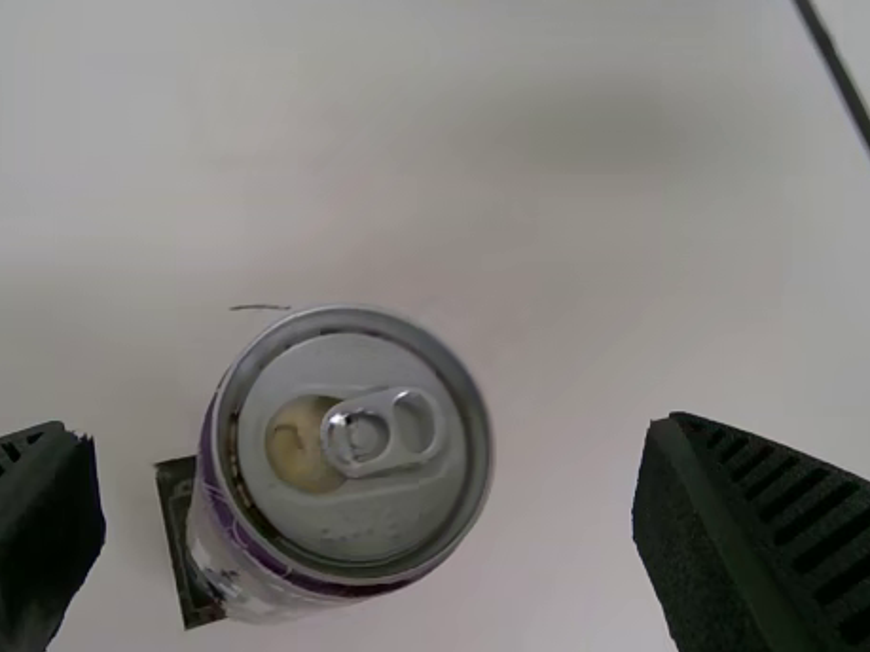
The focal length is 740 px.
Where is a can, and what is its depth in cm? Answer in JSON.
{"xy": [345, 457], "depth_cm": 13.8}
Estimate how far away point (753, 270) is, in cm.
40.0
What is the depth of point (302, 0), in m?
0.365
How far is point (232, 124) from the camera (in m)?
0.330
